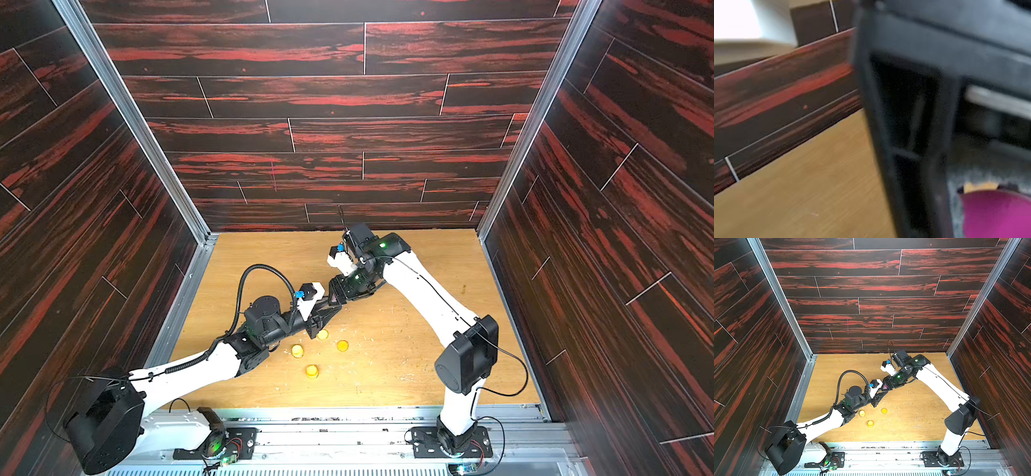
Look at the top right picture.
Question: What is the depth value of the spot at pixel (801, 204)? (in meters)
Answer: 0.497 m

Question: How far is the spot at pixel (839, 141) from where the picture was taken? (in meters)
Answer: 0.610 m

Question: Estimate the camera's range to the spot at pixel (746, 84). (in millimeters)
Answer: 551 mm

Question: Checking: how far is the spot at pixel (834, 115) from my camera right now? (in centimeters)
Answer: 66.6 cm

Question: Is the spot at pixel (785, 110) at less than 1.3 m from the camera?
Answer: Yep

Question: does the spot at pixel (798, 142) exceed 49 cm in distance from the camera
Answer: Yep

